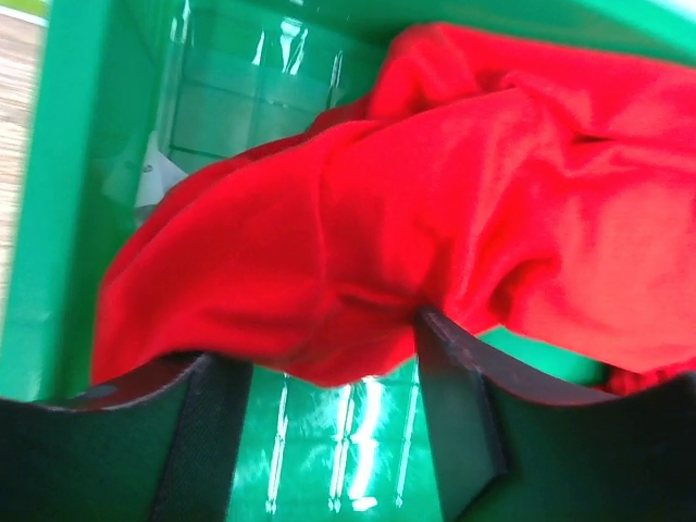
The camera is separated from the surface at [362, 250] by 12 cm.
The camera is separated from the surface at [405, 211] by 12 cm.
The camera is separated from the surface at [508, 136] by 13 cm.
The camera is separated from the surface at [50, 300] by 9 cm.
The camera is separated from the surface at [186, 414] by 8 cm.
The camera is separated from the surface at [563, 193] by 15 cm.
